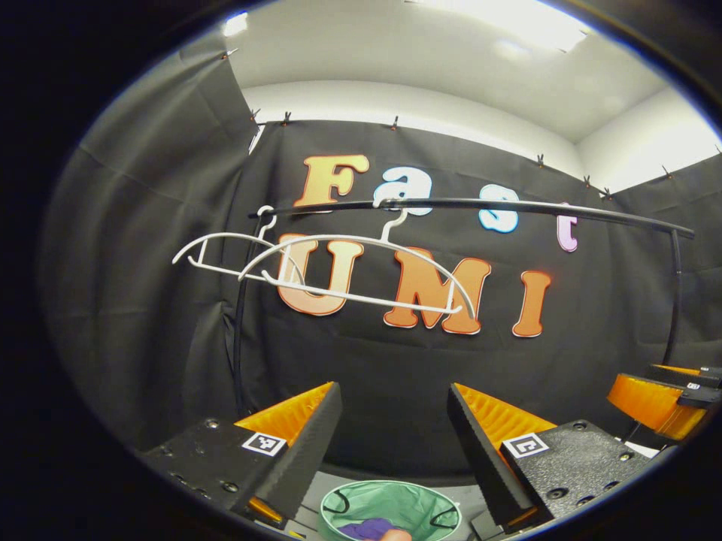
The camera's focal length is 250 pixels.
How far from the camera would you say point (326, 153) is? 97.6 centimeters
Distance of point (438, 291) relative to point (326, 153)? 83.3 centimeters
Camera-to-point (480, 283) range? 79.0 centimeters
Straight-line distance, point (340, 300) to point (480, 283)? 51.7 centimeters
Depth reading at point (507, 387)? 71.1 centimeters
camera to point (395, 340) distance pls 80.2 centimeters
